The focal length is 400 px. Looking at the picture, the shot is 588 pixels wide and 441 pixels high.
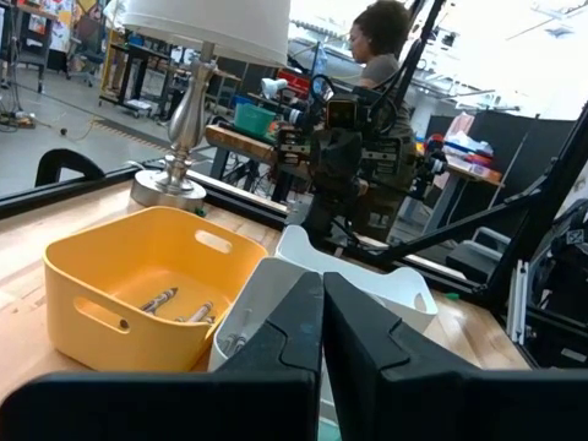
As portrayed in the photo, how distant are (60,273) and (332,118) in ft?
1.447

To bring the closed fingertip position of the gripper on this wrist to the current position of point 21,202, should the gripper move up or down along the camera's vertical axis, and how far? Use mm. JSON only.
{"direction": "up", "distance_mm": 43}

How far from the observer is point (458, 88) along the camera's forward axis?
4.736 m

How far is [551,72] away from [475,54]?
863 millimetres

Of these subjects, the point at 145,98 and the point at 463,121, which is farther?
the point at 145,98

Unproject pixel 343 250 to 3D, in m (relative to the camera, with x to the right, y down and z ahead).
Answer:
(0.094, 0.058, 0.763)

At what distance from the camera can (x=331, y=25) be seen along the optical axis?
15.153ft

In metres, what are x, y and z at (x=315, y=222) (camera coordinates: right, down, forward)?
(0.040, 0.004, 0.761)

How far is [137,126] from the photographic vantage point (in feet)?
16.563

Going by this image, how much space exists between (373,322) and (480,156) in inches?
169.76

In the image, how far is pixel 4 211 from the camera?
46.7 centimetres

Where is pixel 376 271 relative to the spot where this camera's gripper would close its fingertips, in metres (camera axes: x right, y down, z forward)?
(0.147, 0.076, 0.640)

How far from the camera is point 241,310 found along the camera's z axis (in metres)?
0.376

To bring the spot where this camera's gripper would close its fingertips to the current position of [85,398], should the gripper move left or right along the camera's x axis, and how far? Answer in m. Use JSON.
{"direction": "left", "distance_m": 0.027}

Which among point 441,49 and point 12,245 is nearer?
point 12,245

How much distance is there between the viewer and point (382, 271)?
2.492 ft

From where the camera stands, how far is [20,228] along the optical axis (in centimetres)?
45.9

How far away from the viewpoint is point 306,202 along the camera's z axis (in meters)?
0.835

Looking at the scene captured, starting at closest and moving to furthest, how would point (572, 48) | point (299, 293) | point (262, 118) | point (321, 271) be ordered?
point (299, 293) → point (321, 271) → point (262, 118) → point (572, 48)

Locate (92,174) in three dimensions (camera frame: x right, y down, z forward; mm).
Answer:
(-328, -75, 638)

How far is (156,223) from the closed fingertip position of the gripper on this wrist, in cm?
38.4

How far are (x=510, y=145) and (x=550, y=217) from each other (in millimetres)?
3642

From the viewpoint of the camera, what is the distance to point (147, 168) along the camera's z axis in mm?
787

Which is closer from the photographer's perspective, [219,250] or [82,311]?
[82,311]

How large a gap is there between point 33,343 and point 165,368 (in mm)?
118

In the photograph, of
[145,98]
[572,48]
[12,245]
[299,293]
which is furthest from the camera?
[145,98]

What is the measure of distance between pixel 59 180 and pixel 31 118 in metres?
3.938
